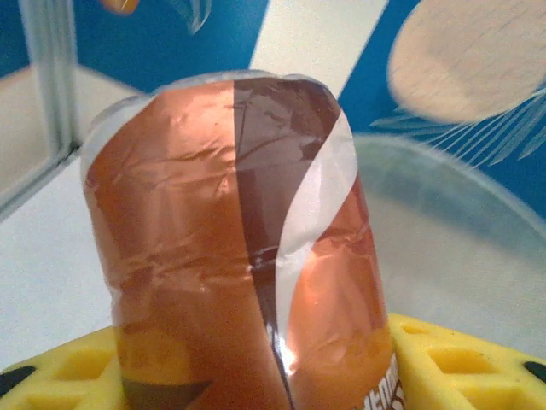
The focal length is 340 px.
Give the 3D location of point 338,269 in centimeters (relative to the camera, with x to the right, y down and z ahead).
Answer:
(1.2, 1.2, 6.2)

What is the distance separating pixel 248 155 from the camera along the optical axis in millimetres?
60

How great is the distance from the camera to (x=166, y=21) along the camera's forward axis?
0.429m

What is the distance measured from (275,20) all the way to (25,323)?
1.483 ft

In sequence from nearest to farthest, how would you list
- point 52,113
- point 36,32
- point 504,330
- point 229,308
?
point 229,308 → point 504,330 → point 36,32 → point 52,113

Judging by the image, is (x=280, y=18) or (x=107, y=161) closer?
(x=107, y=161)

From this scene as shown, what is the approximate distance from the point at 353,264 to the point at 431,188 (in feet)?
1.113

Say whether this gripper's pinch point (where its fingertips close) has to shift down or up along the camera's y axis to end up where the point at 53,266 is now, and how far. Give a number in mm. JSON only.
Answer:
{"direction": "down", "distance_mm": 43}

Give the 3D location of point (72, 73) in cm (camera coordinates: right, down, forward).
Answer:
(-30.6, -19.9, 50.4)

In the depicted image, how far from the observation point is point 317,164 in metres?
0.064

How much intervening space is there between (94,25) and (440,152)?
1.659 feet

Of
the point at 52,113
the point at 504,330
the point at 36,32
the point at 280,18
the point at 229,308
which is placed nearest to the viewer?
the point at 229,308

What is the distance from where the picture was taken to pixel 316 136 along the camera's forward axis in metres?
0.066

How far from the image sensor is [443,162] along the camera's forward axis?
1.148ft

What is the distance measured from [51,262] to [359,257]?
0.472 metres

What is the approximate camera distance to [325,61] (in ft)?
1.372

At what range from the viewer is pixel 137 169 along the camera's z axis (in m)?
0.060

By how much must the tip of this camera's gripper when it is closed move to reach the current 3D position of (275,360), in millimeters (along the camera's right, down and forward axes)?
(-1, -9, -39)

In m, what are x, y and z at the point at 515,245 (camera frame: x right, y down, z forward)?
(0.242, 0.041, 0.332)

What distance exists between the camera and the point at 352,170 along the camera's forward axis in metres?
0.071

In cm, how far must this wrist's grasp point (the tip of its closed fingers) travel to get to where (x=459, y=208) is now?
33.7

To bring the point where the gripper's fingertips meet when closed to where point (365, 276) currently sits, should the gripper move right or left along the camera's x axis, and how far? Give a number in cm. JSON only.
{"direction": "right", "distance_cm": 1.7}

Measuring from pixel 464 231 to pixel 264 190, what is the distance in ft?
1.226

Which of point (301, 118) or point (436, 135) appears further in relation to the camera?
point (436, 135)

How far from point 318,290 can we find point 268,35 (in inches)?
16.47

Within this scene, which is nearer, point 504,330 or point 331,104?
point 331,104

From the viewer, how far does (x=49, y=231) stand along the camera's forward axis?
0.451m
